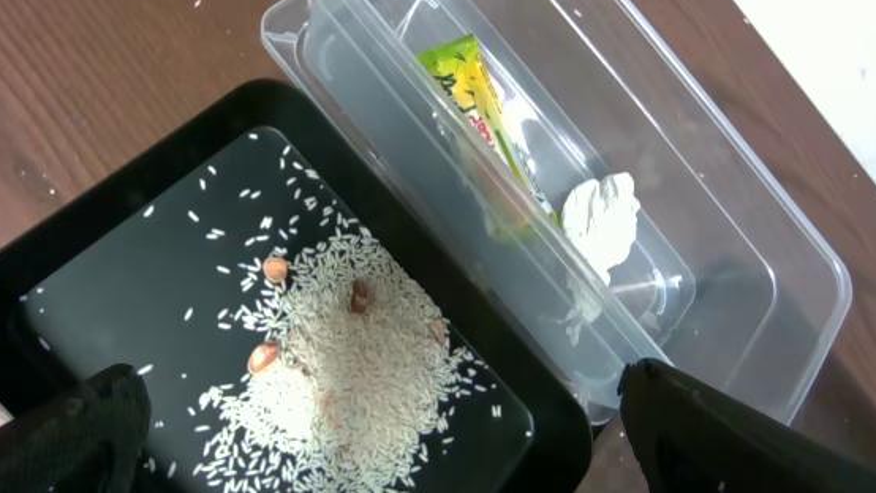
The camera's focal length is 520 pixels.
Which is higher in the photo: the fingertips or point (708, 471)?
the fingertips
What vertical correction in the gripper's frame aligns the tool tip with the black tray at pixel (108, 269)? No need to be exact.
7 cm down
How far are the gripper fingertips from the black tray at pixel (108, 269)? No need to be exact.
22 cm
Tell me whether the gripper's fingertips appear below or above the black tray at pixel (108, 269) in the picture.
below
